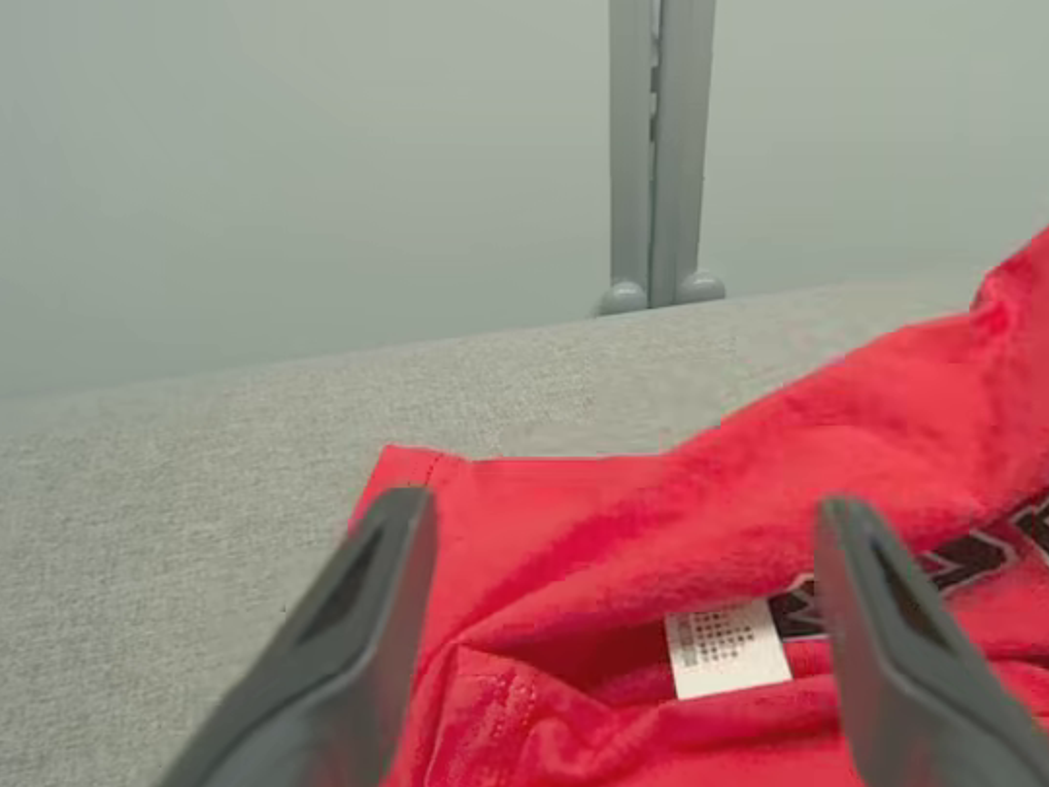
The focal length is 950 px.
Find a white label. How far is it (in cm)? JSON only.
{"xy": [731, 650], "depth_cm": 20.7}
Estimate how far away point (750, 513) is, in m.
0.213
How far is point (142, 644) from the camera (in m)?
0.240
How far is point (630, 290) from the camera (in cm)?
71.9
